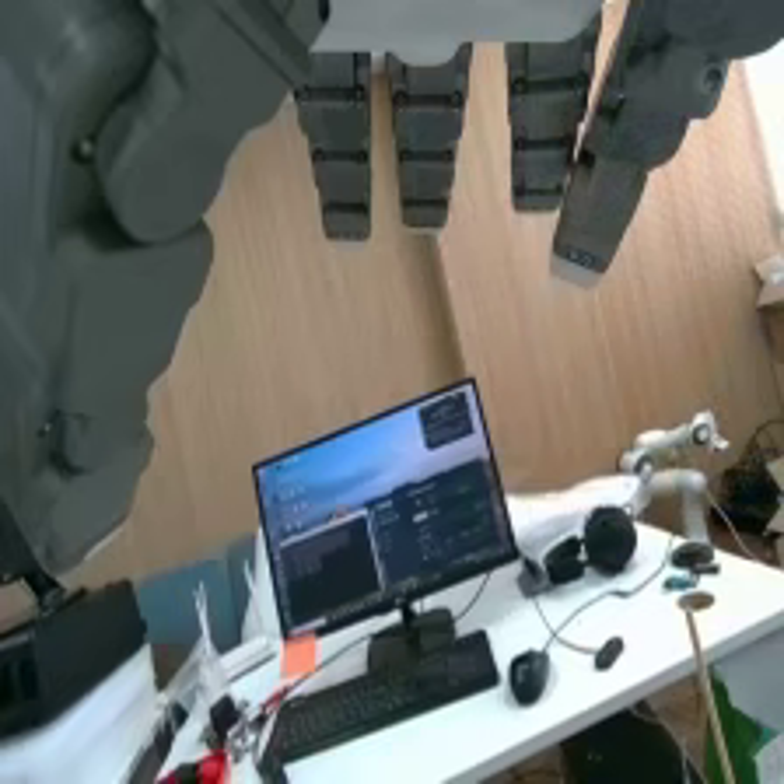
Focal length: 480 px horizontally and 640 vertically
Q1. Where along the depth axis is the monitor, counting from the camera? Round it. Spell it out.
A1. Forty-two inches

Q2. What is the longest measurement of the monitor? Round it. Spell it out.
A2. Twenty-one inches

